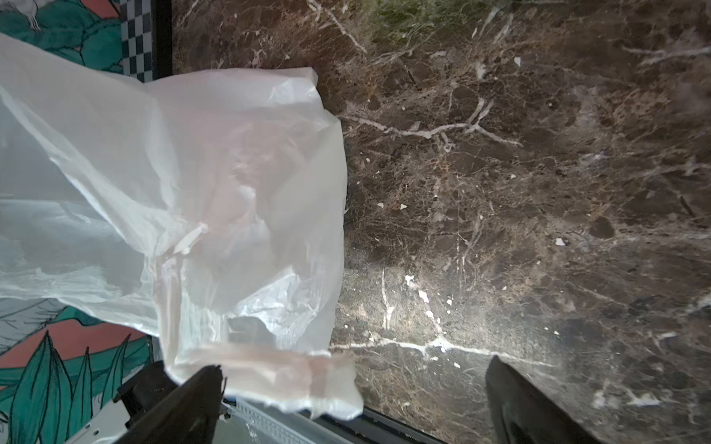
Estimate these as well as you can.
Q: Does the camera see the surface at <323, 439> at a greater distance than the surface at <526, 32>? Write 1 for yes and 0 for no.
A: 1
Q: At what distance from the camera does the surface at <72, 374> appear, in centimeters?
A: 55.7cm
Q: How far away does the surface at <447, 432> sit from the point where this was shot, in centimeters?
A: 30.8cm
Q: Tell me if the surface at <207, 442> is beyond 4.8cm from the camera. Write 1 for yes and 0 for no.
A: 1
Q: I need to know which is nearer the camera, the surface at <547, 437> or the surface at <379, 294>.
A: the surface at <547, 437>
Q: Distance from the surface at <323, 439> to the surface at <379, 294>, in centimeters?
A: 24.2cm
